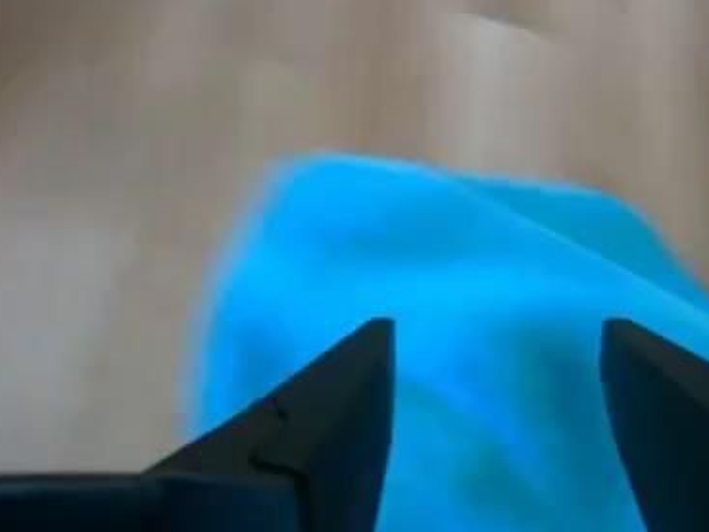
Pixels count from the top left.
Could you figure out which of pixel (475, 325) and pixel (66, 183) is farther away?
pixel (66, 183)

Could you figure out which of pixel (64, 37) and pixel (610, 283) is farther away?
pixel (64, 37)

Could you figure out which of pixel (440, 454) and pixel (439, 175) is farther away?
pixel (439, 175)

Depth estimate for pixel (425, 262), please. In mm, please.
around 174 mm

